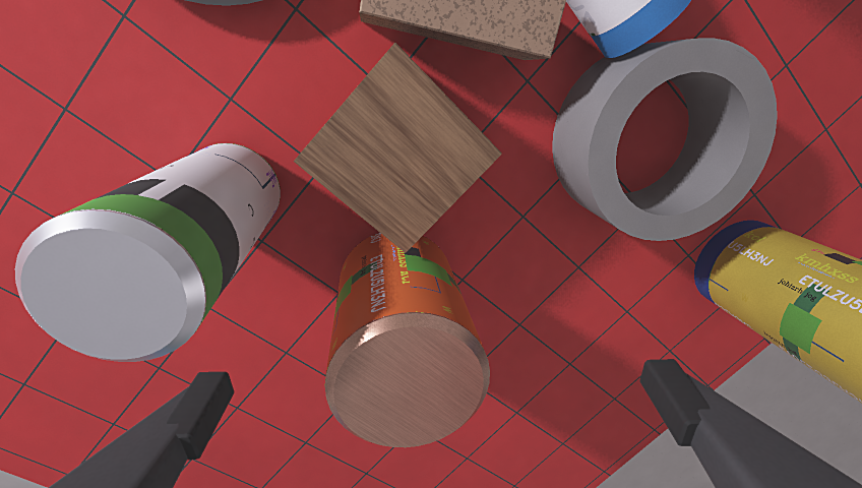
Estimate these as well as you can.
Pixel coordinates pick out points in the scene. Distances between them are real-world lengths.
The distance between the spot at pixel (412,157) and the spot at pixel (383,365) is 3.8 inches.
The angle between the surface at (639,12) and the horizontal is 26 deg.
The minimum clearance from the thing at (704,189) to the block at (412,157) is 1.9 inches.
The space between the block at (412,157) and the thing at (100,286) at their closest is 1.0 inches.
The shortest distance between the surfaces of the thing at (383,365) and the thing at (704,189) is 3.5 inches.
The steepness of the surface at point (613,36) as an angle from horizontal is 64 deg.
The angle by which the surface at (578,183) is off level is 90 deg.
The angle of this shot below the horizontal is 67 deg.
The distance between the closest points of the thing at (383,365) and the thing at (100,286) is 2.0 inches.
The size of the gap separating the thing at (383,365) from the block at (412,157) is 0.2 inches.
